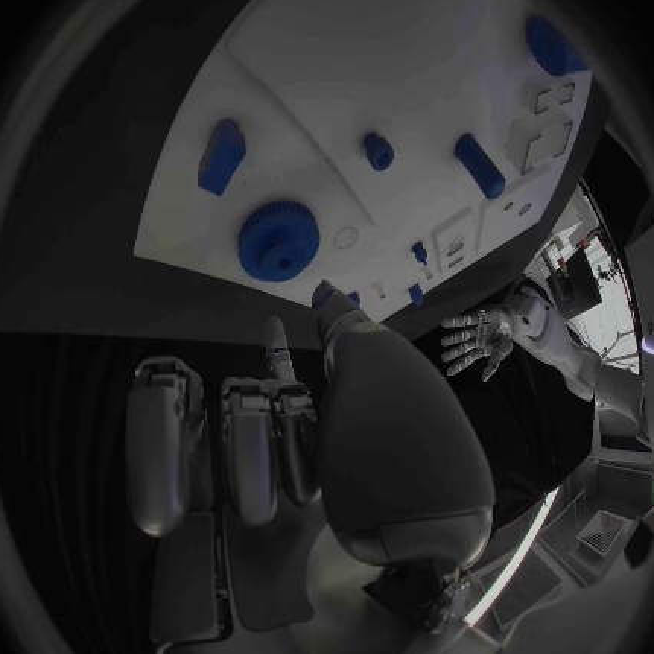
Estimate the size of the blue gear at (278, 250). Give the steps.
Real size ~ 5.1 cm
Edge pixels: (278, 200), (278, 282)
Size in the image = 282 - 200 = 82 px
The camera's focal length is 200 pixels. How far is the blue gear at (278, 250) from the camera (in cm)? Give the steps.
Distance = focal length * real size / size in the image = 200 * 5.1 / 82 = 12.4 cm
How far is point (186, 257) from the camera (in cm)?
11.9
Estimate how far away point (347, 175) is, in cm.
10.0
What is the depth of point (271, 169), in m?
0.095
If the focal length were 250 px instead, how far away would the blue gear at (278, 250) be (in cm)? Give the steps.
Distance = focal length * real size / size in the image = 250 * 5.1 / 82 = 15.5 cm
